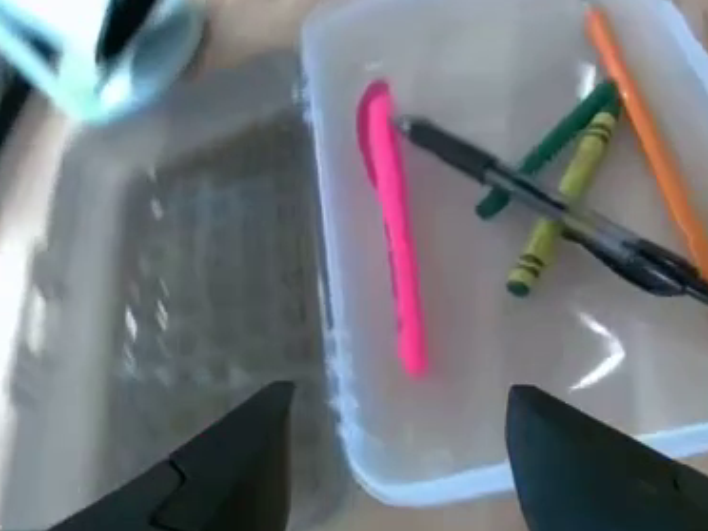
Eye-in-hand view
Input: Would sliding the pink pen at <391, 231> a little leftward in the image bring it nearer to the orange pencil at <670, 198>?
Output: No
Input: Suppose something hits the orange pencil at <670, 198> on the side opposite the pink pen at <391, 231>. Does the orange pencil at <670, 198> move right or left in the image?
Output: Left
